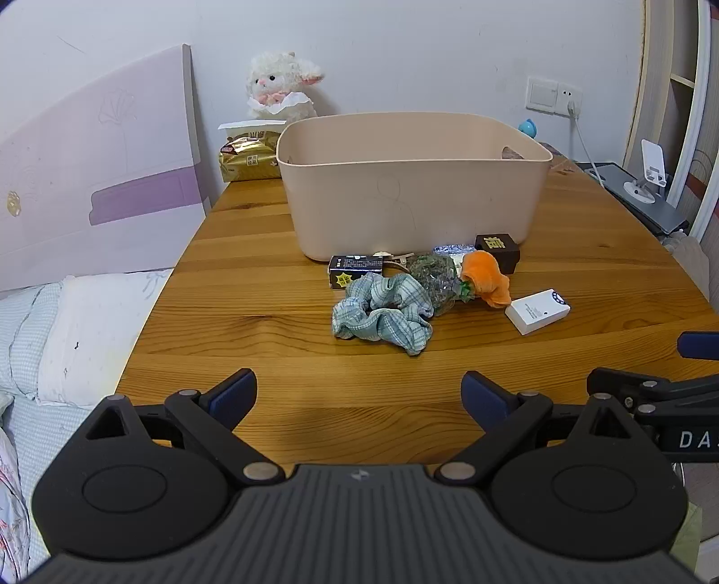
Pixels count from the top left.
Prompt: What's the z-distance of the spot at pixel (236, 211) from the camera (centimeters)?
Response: 47.0 cm, roughly.

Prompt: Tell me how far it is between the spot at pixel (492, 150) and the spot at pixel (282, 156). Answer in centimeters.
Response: About 30.0 cm.

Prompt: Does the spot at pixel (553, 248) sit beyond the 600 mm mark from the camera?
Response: No

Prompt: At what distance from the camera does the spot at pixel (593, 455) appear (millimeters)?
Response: It's about 55 mm away.

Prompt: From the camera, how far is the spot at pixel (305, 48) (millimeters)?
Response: 577 mm.

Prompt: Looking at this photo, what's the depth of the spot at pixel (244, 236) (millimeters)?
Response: Depth: 415 mm.

